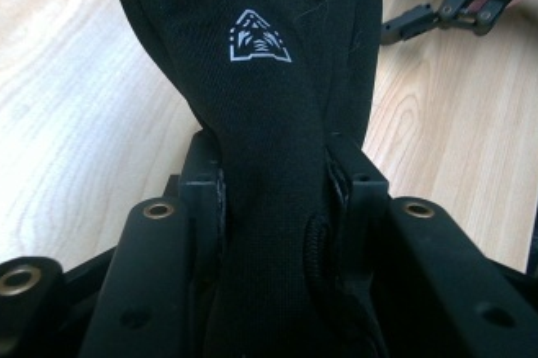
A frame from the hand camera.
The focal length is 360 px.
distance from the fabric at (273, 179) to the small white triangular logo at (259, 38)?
The Euclidean distance from the fabric to the small white triangular logo measures 39 mm.

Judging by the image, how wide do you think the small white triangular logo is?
The small white triangular logo measures 14 mm across.

